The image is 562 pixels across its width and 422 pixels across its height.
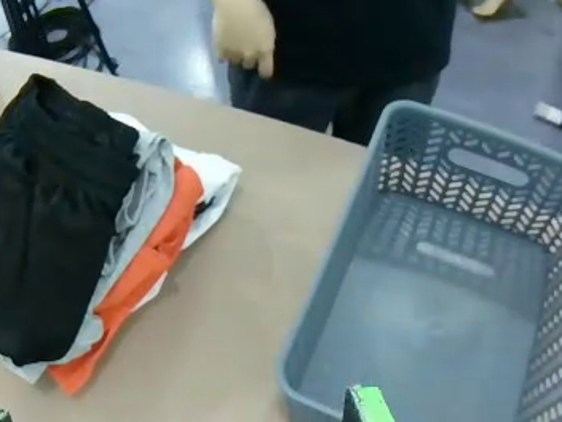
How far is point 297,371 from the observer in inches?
18.47

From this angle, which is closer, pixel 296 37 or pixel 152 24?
pixel 296 37

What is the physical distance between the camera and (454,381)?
1.682 ft

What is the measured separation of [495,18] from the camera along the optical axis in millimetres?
2316

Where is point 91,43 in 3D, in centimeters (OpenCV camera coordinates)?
(-71.6, -66.1, 212.2)

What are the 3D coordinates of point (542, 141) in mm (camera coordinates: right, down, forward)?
(919, -255, 1903)

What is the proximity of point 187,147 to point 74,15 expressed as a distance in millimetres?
1850

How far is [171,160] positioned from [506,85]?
1.891 metres

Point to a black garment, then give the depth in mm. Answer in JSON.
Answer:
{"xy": [32, 226], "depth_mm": 428}

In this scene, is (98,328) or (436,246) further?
(436,246)

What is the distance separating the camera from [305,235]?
0.603 metres

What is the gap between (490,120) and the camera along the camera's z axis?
1.957 m

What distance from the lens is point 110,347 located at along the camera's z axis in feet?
1.730

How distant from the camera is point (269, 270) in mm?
579

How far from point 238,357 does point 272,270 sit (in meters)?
0.097

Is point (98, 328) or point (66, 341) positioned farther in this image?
point (98, 328)

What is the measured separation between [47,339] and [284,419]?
21.8cm

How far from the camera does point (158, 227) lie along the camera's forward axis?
19.44 inches
